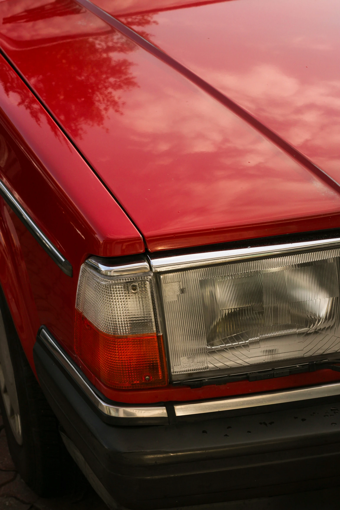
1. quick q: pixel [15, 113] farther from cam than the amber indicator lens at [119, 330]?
yep
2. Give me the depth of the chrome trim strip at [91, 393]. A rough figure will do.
around 1.14 meters
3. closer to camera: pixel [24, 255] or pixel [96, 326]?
pixel [96, 326]
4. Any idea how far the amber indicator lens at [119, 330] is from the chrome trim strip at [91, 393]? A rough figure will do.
around 0.11 meters
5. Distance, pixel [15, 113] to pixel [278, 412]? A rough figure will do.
around 0.63 meters
